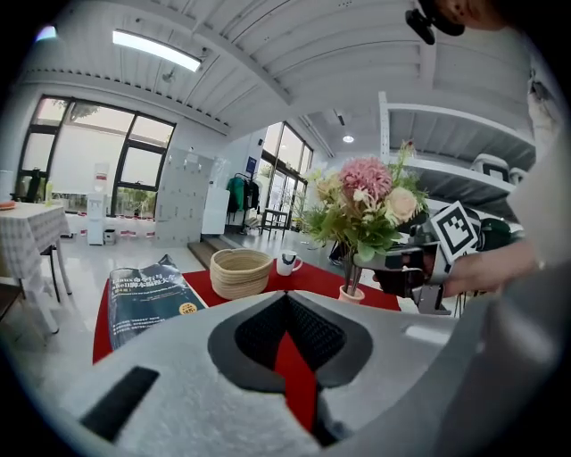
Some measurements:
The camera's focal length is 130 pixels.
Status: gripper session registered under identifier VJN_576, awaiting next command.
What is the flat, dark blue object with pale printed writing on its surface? It appears to be a book or magazine.
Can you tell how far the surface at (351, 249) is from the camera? Estimated at 0.20 meters.
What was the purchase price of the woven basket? The price of the basket cannot be determined from the photo.
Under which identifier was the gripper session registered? VJN_576
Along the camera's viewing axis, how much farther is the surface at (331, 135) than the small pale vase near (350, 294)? Close to 4.88 meters.
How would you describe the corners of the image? The corners are dark, as is typical of a wide-angle fisheye view.
